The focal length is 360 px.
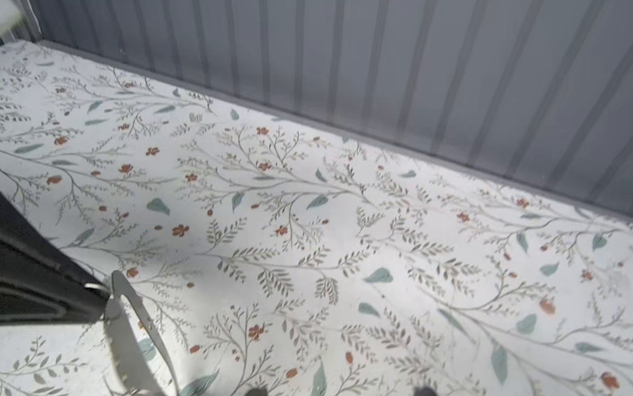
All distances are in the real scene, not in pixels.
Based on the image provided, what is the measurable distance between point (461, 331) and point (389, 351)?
75mm

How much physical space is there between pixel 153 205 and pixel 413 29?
0.37m

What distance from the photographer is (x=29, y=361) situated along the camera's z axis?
0.31m

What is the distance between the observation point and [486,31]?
0.42 meters

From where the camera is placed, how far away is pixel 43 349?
31.3 centimetres

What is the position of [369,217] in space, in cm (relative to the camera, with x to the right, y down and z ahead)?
(6.3, 2.2, 43.1)

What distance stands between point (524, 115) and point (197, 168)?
42.7 centimetres

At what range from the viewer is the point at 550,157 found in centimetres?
47.8

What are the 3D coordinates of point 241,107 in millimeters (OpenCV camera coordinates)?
(-114, -131, 579)

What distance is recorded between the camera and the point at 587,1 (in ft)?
1.20

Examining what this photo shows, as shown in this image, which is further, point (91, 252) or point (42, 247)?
point (91, 252)

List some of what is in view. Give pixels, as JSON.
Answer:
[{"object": "oval cutout", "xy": [134, 344]}]

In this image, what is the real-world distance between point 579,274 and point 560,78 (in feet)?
0.71

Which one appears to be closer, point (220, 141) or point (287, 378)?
point (287, 378)

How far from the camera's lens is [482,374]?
0.31 metres

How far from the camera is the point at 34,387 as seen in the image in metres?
0.29

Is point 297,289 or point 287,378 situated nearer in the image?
point 287,378

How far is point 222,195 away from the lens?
0.45 meters
